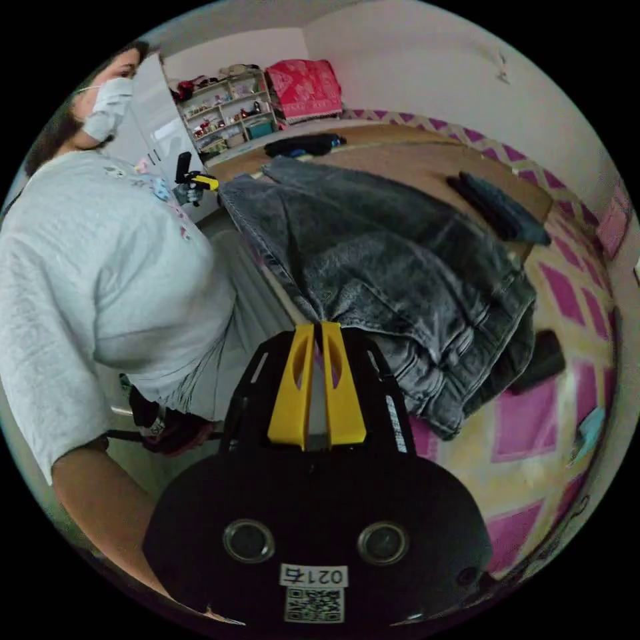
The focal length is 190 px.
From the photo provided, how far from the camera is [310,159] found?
2.716 feet

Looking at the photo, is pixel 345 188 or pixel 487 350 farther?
pixel 345 188

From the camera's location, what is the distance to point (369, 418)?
66 millimetres

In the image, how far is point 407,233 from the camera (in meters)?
0.424

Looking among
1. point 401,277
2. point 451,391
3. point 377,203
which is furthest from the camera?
point 377,203

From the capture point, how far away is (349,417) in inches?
2.59

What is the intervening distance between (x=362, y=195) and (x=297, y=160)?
0.626 metres

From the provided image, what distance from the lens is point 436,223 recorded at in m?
0.425

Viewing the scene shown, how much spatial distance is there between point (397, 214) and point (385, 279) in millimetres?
282

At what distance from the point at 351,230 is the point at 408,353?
0.323m

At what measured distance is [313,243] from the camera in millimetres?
443

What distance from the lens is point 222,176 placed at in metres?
1.023

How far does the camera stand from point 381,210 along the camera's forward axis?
48.6cm

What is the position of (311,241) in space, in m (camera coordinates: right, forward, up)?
(-0.029, 0.451, 0.211)

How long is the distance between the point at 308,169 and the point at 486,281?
2.977ft

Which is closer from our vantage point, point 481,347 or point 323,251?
point 481,347

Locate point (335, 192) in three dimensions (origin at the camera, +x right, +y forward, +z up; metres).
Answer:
(0.047, 0.578, 0.473)

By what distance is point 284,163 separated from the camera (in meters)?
0.834

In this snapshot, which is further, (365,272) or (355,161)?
(355,161)

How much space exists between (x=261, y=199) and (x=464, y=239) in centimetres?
73.6

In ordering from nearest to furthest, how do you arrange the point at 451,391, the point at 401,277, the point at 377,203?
the point at 451,391 < the point at 401,277 < the point at 377,203

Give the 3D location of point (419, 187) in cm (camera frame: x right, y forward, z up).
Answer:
(37.0, 55.1, 52.3)

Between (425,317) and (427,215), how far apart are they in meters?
0.367
